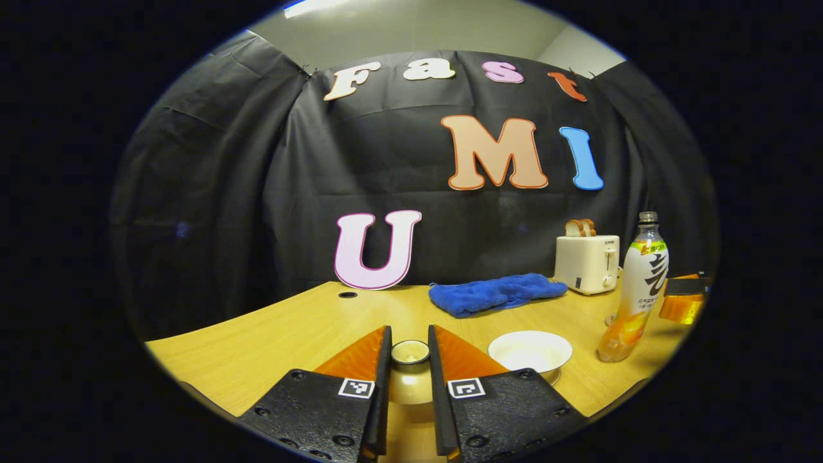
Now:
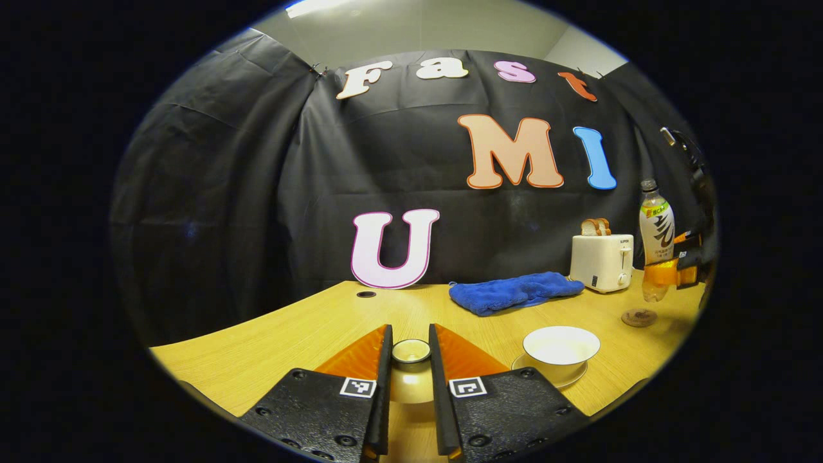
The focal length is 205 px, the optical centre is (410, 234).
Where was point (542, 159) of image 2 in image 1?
[527, 159]
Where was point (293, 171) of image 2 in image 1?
[279, 172]
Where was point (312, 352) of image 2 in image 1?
[290, 349]
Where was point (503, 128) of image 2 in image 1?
[486, 129]
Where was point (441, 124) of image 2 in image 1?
[425, 125]
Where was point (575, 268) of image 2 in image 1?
[559, 269]
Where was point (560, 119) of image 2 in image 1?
[546, 119]
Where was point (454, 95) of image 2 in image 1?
[439, 96]
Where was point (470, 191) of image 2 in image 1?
[453, 193]
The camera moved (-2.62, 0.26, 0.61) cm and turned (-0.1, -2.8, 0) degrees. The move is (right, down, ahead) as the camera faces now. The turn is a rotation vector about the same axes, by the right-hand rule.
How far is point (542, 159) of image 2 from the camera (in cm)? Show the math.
Same point in image 1: (527, 159)
Lens distortion: too large to triangulate
Estimated depth ≈ 57.6 cm
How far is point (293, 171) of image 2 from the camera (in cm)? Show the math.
Same point in image 1: (279, 172)
Lens distortion: too large to triangulate
Estimated depth ≈ 60.4 cm
